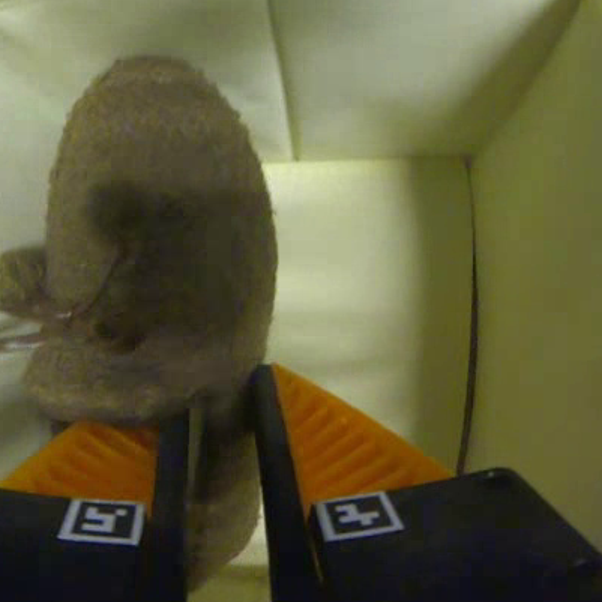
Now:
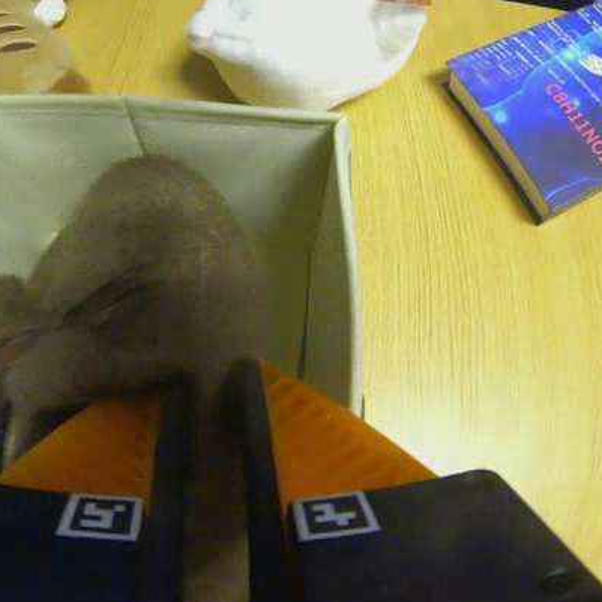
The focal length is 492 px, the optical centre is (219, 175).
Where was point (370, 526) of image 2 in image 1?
on the gripper
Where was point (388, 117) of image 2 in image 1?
hidden
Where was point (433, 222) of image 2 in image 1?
hidden
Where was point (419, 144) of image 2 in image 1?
hidden
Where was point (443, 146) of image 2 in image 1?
hidden
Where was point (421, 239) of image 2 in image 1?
hidden
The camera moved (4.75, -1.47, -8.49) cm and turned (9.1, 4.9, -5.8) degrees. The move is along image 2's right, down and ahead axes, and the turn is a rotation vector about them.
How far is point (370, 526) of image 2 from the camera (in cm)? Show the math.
Match in image 1: it moves with the camera, so can't triangulate
Depth ≈ 5.7 cm
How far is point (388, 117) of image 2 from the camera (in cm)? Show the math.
Match in image 1: hidden, so can't triangulate
Depth ≈ 41.4 cm
